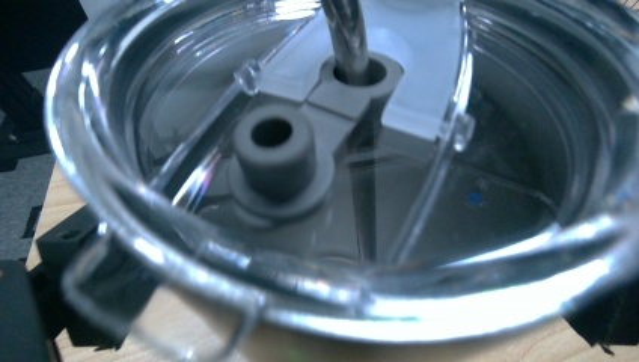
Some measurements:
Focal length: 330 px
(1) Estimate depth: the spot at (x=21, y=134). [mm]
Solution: 1081 mm.
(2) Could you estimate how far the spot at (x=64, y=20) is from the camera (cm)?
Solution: 94.2 cm.
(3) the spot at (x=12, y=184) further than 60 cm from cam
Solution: Yes.
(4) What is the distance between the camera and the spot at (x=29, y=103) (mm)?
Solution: 1037 mm.
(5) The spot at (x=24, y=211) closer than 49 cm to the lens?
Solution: No.
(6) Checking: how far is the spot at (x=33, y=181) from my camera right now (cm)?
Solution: 104.3 cm.
